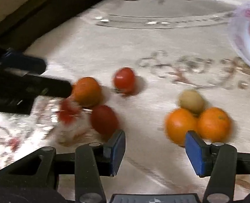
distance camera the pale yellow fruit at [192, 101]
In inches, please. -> That's 7.6 in.
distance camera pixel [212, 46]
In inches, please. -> That's 10.0 in.
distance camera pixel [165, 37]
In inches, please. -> That's 11.3 in.
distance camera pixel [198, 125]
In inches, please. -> That's 7.1 in.
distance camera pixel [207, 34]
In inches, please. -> That's 10.6 in.
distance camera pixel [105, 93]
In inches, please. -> That's 10.1 in.
